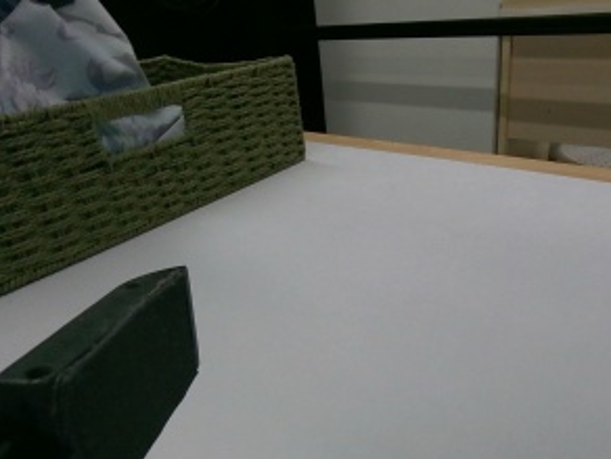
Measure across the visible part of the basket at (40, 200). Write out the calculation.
Actual size ≈ 11.4 cm
Edge pixels: (82, 102), (127, 237)
Size in pixels = √((127 - 82)² + (237 - 102)²) = 142 px
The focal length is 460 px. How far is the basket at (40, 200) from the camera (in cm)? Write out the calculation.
Distance from the camera = focal length × actual size / size in pixels = 460 × 11.4 / 142 = 36.9 cm
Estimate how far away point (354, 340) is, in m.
0.259
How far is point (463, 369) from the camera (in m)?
0.232
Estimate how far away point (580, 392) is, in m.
0.213
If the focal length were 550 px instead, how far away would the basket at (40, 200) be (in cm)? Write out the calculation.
Distance from the camera = focal length × actual size / size in pixels = 550 × 11.4 / 142 = 44.2 cm
